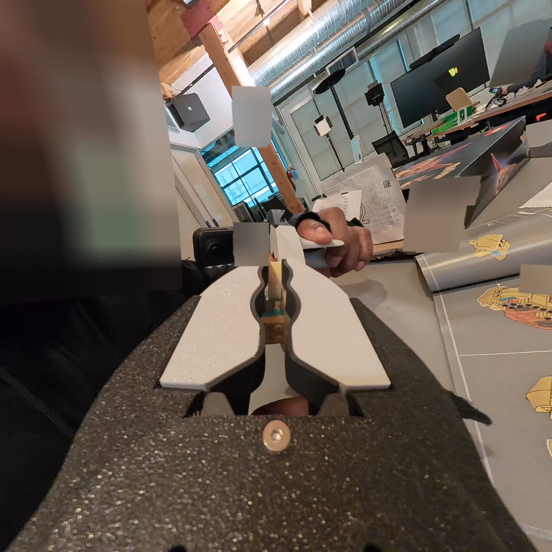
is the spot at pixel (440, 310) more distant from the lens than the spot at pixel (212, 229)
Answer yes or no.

no

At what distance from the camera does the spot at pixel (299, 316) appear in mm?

around 86 mm

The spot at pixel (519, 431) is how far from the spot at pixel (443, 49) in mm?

around 5773 mm

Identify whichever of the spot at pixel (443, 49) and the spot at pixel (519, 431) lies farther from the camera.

the spot at pixel (443, 49)

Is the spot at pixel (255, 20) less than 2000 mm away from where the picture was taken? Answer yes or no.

no

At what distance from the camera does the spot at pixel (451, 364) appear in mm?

around 169 mm

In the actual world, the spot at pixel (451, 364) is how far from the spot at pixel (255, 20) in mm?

around 5219 mm

